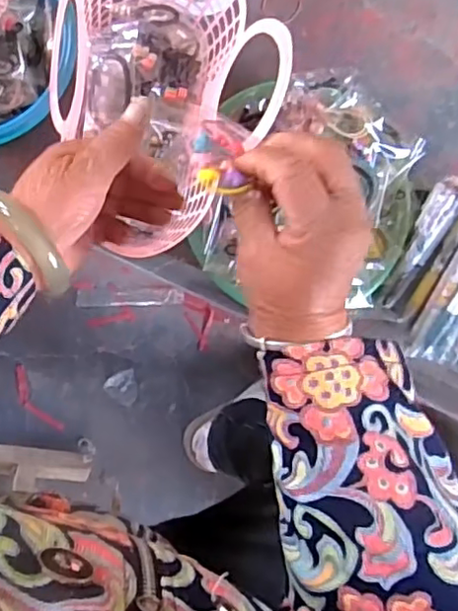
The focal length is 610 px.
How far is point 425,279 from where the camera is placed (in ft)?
2.201

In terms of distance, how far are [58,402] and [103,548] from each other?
0.558 m

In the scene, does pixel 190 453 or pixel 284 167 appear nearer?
pixel 284 167

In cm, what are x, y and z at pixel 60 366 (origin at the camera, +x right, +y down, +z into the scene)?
(-22.9, 8.3, 80.1)

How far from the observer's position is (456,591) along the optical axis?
342 millimetres

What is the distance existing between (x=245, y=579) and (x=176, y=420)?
427 millimetres

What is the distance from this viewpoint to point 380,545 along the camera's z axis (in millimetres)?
343

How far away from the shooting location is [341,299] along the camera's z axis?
1.148 ft

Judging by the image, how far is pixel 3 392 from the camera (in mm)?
776

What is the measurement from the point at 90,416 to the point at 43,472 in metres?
0.096

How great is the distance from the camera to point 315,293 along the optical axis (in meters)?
0.334

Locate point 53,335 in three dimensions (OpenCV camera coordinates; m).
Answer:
(-0.238, 0.040, 0.799)

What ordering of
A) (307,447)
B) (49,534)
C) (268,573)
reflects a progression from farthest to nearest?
(268,573)
(307,447)
(49,534)

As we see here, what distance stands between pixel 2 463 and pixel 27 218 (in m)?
0.520

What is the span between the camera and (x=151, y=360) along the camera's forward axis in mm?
843

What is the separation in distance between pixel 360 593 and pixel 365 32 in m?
0.623

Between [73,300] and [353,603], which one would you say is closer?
[353,603]

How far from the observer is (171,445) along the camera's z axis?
845 mm

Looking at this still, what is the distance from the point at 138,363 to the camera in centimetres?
83.7

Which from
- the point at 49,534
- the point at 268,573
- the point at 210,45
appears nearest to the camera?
the point at 49,534

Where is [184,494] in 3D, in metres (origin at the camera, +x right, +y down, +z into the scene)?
(-0.065, 0.258, 0.846)

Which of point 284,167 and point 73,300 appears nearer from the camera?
point 284,167

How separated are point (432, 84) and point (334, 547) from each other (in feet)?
1.963
